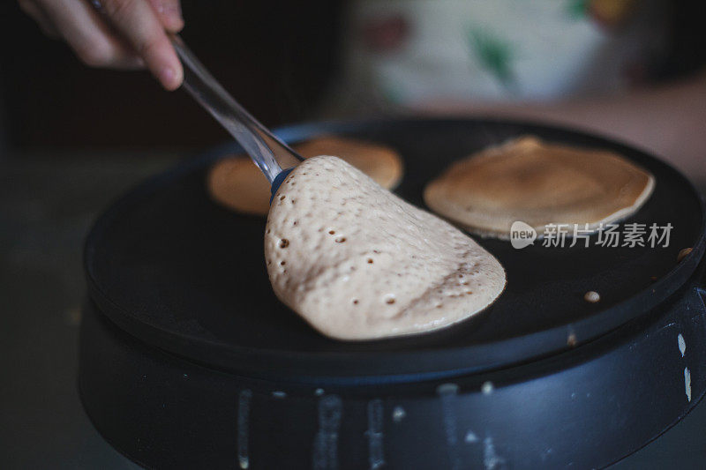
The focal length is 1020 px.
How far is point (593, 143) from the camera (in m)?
0.617
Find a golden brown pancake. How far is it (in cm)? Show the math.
Position in the image: (538, 187)
Edge pixels: (424, 194), (653, 182)
Size in pixels = √((653 − 424)² + (194 − 182)²) = 229 px
Actual size ≈ 12.5 cm
Distance from the camera = focal length × actual size / size in pixels = 1020 × 12.5 / 229 = 55.7 cm
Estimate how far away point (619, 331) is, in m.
0.446
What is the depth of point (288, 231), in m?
0.471
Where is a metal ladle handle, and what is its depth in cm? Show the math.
Position in the image: (234, 117)
Edge pixels: (170, 36), (283, 168)
Size in pixels = √((283 − 170)² + (168 − 36)²) = 174 px
Actual size ≈ 9.2 cm
Distance from the camera = focal length × actual size / size in pixels = 1020 × 9.2 / 174 = 53.9 cm
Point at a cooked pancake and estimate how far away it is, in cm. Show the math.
Position in the image: (371, 257)
Edge pixels: (268, 216), (489, 304)
Size in pixels = √((489 − 268)² + (304 − 216)²) = 238 px
Actual size ≈ 10.9 cm
Distance from the camera = focal length × actual size / size in pixels = 1020 × 10.9 / 238 = 46.7 cm
